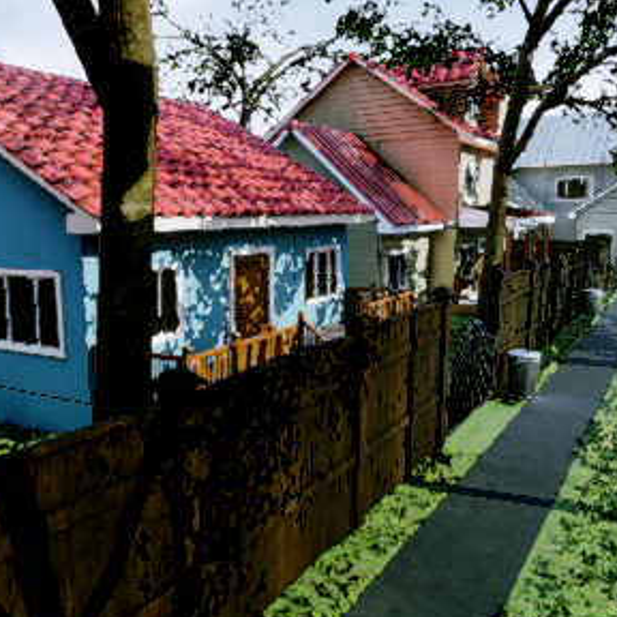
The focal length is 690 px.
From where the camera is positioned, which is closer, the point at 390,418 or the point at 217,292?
the point at 390,418

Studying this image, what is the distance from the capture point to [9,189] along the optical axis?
35.4 feet

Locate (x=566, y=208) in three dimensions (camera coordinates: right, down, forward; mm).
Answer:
(14750, -5736, 43138)

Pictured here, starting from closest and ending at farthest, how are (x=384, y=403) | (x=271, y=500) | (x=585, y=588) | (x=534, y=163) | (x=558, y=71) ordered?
1. (x=271, y=500)
2. (x=585, y=588)
3. (x=384, y=403)
4. (x=558, y=71)
5. (x=534, y=163)

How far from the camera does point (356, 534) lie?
825 cm

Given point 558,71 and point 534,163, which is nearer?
point 558,71

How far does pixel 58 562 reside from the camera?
4020 mm

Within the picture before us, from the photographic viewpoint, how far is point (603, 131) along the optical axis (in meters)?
44.1

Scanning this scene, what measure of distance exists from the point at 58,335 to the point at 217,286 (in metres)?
3.77

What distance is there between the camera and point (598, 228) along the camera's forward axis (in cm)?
3972

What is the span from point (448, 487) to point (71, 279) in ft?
21.1

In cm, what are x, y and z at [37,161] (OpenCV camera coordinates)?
(-420, -226, 1018)

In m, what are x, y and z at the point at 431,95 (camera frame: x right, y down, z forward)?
(4.22, -7.62, 25.94)

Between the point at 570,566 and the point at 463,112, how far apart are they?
20.5 meters

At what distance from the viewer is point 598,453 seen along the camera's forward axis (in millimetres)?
11639

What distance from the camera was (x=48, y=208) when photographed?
34.3 ft

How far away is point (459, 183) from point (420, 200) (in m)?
1.50

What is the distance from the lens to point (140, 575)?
187 inches

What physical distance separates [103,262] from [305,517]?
3.40 m

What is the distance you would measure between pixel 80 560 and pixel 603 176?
4288 centimetres

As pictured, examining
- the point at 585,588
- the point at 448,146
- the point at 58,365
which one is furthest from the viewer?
the point at 448,146

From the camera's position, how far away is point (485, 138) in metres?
28.1

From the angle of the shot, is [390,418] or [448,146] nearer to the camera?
[390,418]
